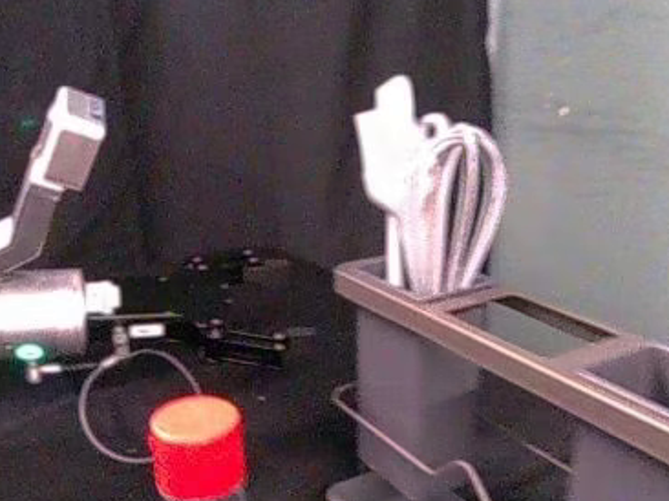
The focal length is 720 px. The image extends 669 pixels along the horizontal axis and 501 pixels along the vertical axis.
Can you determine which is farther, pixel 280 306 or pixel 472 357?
pixel 280 306

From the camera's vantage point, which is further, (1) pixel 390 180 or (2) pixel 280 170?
(2) pixel 280 170

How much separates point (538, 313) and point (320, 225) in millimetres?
675

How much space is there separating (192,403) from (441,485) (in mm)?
204

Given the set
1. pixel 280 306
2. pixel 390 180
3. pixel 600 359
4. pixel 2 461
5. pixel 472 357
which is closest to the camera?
pixel 600 359

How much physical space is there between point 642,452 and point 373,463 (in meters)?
0.188

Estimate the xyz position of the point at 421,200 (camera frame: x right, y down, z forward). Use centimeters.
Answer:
(4.3, -2.5, 36.9)

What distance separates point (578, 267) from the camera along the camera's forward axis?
953mm

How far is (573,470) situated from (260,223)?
734 millimetres

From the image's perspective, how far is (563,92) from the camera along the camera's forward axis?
92.5 centimetres

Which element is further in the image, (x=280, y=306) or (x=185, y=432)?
(x=280, y=306)

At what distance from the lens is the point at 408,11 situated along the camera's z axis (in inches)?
37.78

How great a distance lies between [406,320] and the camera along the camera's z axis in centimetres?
35.4

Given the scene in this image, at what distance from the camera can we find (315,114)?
0.963m

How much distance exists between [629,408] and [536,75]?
30.13 inches

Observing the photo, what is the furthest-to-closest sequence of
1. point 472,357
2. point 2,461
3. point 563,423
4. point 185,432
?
1. point 563,423
2. point 2,461
3. point 472,357
4. point 185,432

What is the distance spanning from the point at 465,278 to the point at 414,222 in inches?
1.53

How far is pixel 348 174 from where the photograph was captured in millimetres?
1009

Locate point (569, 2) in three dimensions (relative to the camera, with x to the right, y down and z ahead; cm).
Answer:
(27.9, -29.5, 89.6)

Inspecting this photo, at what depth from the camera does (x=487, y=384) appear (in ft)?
2.039

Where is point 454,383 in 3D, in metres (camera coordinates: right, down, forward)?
(0.062, 0.070, 0.379)

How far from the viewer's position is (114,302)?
46.1 cm

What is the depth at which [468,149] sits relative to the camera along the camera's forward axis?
342 mm
